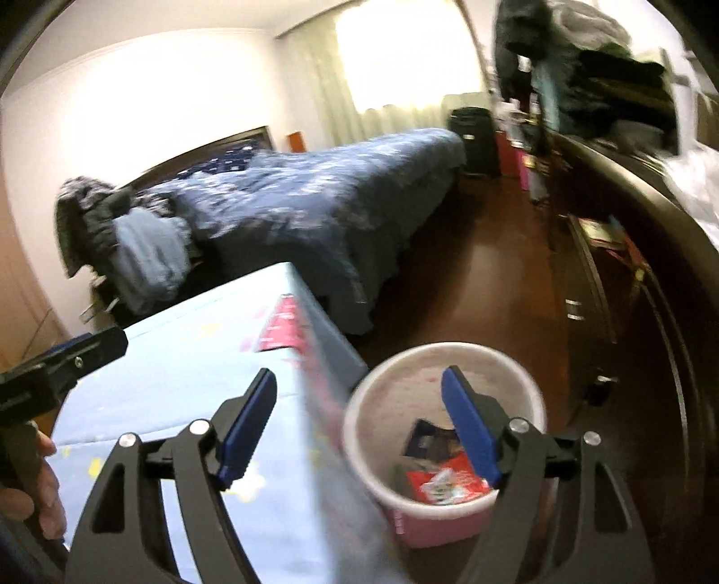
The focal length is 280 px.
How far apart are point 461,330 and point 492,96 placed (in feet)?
8.49

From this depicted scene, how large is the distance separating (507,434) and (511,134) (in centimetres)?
249.9

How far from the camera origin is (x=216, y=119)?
7.023 ft

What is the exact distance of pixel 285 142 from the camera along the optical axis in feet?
9.66

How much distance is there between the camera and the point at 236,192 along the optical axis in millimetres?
954

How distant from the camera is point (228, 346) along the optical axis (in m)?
0.32

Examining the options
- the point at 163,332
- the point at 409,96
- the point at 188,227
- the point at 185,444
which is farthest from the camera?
the point at 409,96

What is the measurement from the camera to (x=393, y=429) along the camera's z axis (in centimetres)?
39.4

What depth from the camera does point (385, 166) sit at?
0.86 meters

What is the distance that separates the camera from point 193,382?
279 millimetres

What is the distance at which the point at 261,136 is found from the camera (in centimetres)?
260.4

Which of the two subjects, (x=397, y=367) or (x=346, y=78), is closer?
(x=397, y=367)

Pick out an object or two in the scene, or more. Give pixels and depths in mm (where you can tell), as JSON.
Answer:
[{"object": "dark wooden floor", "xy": [485, 288], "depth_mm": 1080}, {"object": "long dark dresser", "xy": [643, 216]}, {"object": "red snack wrapper", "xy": [438, 488], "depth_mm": 310}, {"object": "dark-blue wrapper", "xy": [429, 443], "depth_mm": 417}, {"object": "pink waste bin", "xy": [530, 391], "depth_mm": 251}]

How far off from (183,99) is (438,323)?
299.4 centimetres

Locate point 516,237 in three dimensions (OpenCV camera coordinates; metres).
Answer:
(0.876, -0.345, 1.354)

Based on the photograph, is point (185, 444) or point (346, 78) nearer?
point (185, 444)

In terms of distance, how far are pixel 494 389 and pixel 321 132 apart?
374.0 centimetres

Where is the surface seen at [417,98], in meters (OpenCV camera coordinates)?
(0.616, -2.187, 2.392)
